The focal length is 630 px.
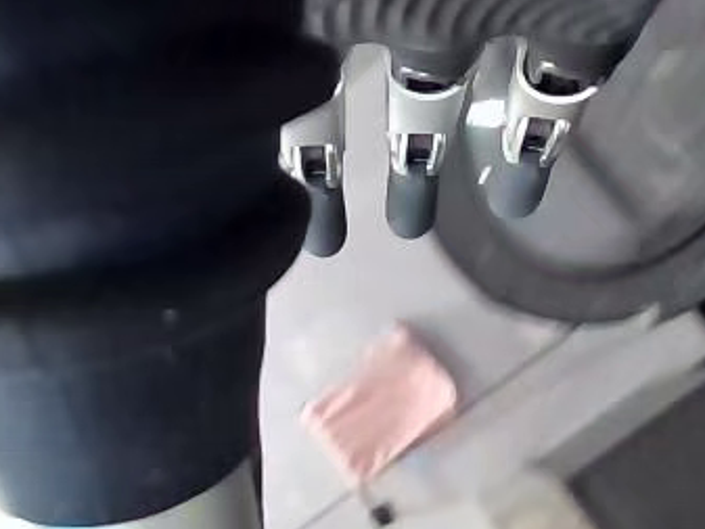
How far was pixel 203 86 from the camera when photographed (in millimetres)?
50

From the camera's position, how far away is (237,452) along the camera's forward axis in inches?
2.64

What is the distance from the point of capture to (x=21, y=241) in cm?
5.0

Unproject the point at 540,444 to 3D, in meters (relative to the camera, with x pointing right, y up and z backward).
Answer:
(0.387, -0.368, -1.241)

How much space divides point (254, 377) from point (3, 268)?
2.6 centimetres

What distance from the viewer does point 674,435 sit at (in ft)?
3.21

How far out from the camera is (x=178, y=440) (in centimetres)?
6.1

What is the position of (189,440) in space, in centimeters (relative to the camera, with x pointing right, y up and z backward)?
(-1.6, -1.7, -6.1)

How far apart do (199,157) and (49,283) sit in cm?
1.6

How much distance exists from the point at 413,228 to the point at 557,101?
73mm

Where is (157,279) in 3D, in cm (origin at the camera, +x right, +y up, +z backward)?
(-1.6, -0.1, -5.5)

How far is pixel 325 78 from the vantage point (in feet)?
0.20

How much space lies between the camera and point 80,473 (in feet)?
0.19

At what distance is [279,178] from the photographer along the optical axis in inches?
2.47

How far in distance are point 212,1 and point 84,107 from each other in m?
0.01

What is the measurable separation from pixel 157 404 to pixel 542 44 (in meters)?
0.07

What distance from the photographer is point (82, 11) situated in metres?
0.04
